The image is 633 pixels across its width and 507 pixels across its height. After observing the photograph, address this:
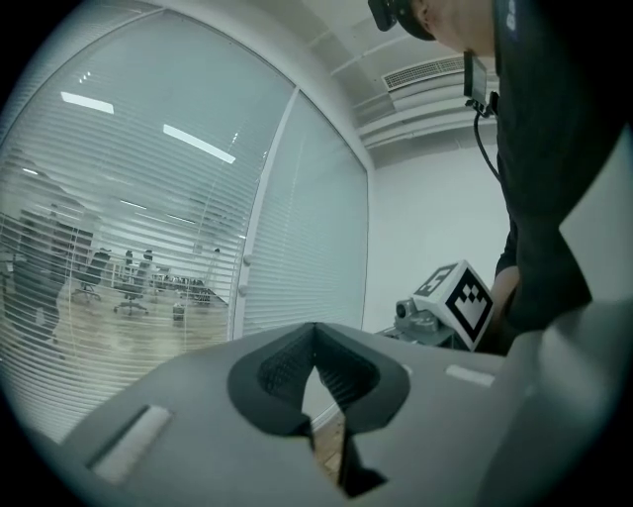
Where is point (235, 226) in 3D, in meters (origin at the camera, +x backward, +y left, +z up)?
(-0.437, 0.257, 0.082)

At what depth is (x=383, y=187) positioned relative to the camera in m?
1.407

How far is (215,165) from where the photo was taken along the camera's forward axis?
1.235ft

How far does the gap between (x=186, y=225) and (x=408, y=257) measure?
1330 millimetres

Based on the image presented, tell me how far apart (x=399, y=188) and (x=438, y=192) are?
379mm

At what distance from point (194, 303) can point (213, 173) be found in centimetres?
38.3

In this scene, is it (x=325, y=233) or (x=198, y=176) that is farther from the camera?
(x=325, y=233)

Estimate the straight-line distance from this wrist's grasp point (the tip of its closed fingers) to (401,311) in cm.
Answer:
10.0

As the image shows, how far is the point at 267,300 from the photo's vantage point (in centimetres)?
53.3

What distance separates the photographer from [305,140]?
0.715m

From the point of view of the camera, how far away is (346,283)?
96.2cm

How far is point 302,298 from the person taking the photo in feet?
2.219

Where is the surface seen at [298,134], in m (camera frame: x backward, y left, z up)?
(-0.678, 0.100, 0.635)

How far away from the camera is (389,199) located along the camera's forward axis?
4.374ft

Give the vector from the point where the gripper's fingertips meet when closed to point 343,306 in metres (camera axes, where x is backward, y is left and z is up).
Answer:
(-0.819, -0.167, -0.301)

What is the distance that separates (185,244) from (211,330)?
25.2 centimetres

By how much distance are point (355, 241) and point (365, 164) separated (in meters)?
0.840

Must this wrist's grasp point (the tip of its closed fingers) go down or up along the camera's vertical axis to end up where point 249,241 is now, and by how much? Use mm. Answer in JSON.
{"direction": "up", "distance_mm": 89}

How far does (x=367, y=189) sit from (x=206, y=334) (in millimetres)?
1496

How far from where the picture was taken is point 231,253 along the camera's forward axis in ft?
1.389

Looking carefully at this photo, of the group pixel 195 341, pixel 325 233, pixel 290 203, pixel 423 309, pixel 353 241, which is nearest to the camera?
pixel 423 309

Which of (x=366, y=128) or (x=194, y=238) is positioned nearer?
(x=194, y=238)

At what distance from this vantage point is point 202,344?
32.1cm

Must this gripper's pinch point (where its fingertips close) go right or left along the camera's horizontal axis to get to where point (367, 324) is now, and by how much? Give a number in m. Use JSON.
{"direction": "right", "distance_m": 0.392}

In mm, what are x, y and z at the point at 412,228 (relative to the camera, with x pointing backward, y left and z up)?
(-1132, -816, 202)

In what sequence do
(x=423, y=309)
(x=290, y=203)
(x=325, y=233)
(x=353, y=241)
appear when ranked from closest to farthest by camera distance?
(x=423, y=309) → (x=290, y=203) → (x=325, y=233) → (x=353, y=241)
